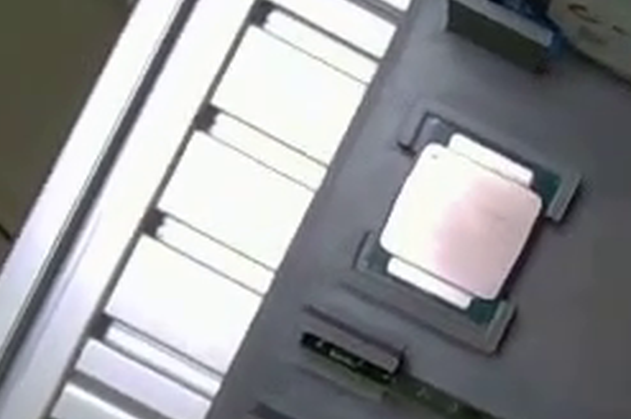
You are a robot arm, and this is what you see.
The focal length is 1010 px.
- I'd like to know the width of the square silver processor at (466,210). A rough figure will do.
- roughly 4 centimetres
